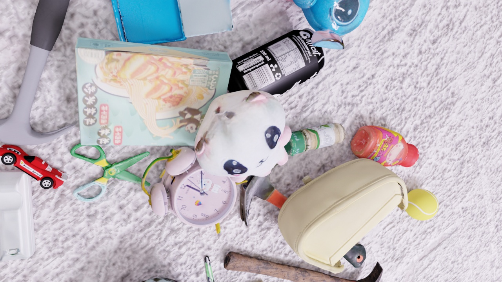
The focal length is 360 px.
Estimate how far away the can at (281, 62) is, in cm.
55.5
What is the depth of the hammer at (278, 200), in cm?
68.3
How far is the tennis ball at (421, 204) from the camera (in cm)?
74.5
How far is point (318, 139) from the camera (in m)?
0.612
